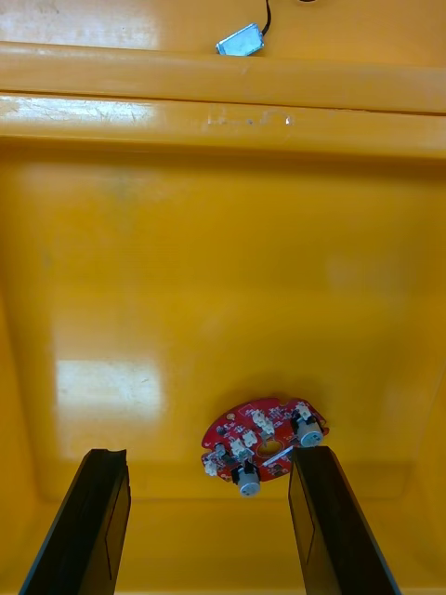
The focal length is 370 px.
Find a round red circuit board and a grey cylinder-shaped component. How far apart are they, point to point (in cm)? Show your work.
Round red circuit board: pixel (229, 426), depth: about 25.2 cm
Grey cylinder-shaped component: pixel (246, 484), depth: about 26.0 cm
Gap in the image plane: about 4.7 cm
Depth gap = 26.0 - 25.2 = 0.8 cm
Straight-line distance = sqrt(gap in the image plane^2 + depth gap^2) = sqrt(4.7^2 + 0.8^2) = 4.8 cm
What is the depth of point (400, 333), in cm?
24.5
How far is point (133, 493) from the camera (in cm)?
28.7
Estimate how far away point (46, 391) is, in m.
0.252
